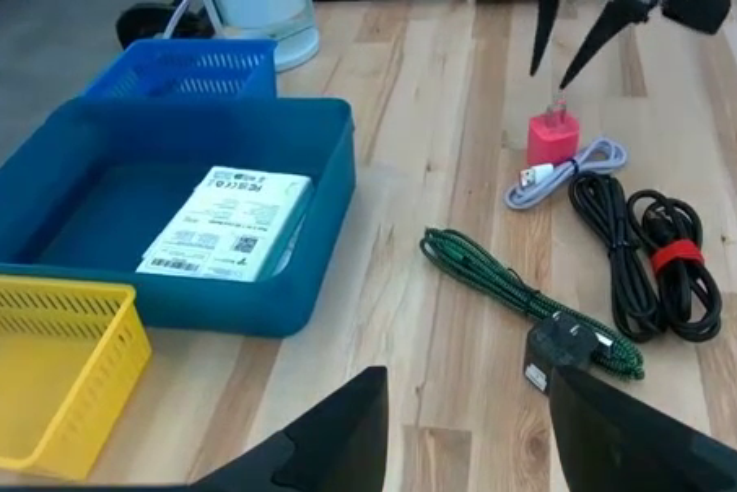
finger-to-small black power adapter at (565, 342) gap: 7.5 in
the red plug at (555, 124) offset from fingertips: right by 3.5 in, up by 1.7 in, forward by 13.1 in
